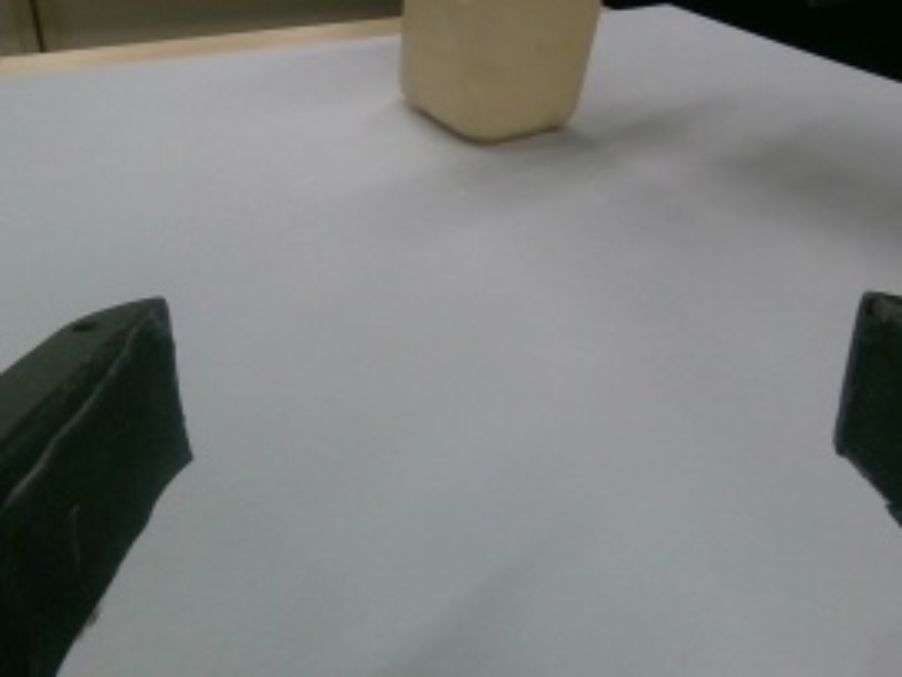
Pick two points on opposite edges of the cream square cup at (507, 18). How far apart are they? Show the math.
Physical span: about 9.8 cm
Opposite edges: (404, 7), (595, 29)
Apparent span = sqrt((595 - 404)^2 + (29 - 7)^2) = 192 px
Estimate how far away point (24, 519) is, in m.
0.062
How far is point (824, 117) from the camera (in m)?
0.471
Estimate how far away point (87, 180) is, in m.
0.300
